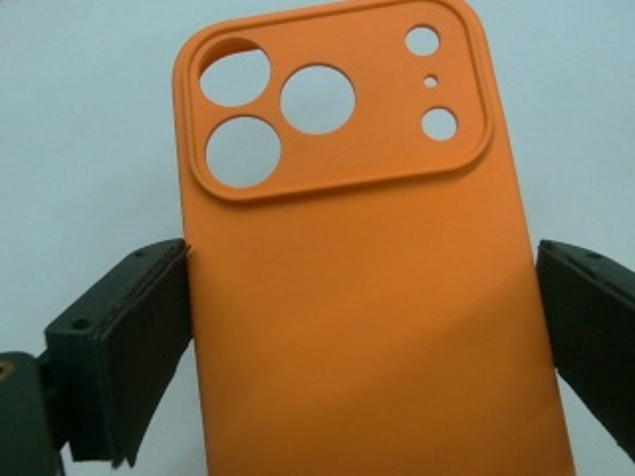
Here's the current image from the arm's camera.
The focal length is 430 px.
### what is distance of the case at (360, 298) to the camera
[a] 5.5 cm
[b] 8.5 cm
[b]

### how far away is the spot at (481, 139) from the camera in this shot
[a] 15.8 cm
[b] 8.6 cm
[b]

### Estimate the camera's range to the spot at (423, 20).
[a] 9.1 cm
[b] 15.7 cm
[a]

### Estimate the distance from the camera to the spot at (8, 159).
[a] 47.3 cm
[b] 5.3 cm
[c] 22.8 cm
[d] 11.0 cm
[c]

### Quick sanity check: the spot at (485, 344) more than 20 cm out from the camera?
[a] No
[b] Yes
[a]

